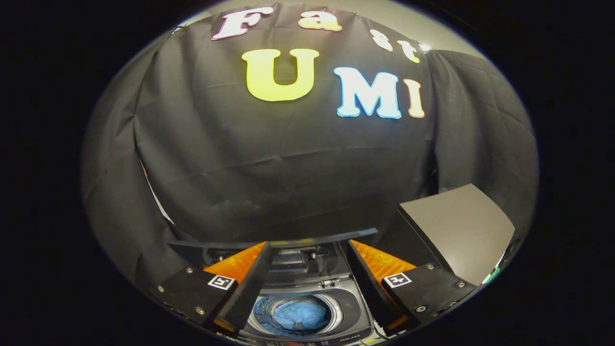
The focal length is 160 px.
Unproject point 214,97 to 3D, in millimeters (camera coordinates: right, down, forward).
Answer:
(-355, -344, 421)

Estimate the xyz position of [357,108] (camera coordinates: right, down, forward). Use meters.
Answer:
(0.206, -0.358, 0.611)

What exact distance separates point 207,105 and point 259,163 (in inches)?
13.56

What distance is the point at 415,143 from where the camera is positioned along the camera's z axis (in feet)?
2.572

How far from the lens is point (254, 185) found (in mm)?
627

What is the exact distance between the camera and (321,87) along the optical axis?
53.2 centimetres

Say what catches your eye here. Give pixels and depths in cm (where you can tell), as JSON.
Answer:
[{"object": "black cloth wall", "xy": [269, 168], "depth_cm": 61.9}, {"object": "top-loading washing machine", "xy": [350, 312]}]

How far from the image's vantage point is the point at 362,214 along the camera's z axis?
0.893 m

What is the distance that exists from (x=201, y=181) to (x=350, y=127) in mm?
683

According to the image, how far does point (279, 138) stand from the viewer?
583mm

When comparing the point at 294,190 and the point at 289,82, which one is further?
the point at 294,190

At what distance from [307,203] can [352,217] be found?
12.72 inches

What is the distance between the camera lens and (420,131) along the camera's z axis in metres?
0.759

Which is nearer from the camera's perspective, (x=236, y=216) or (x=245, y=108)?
(x=245, y=108)

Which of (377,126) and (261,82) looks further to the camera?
(377,126)

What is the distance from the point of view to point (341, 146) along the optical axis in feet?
2.198

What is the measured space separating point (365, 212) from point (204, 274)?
93.3 centimetres

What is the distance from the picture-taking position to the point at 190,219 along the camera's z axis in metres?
0.553
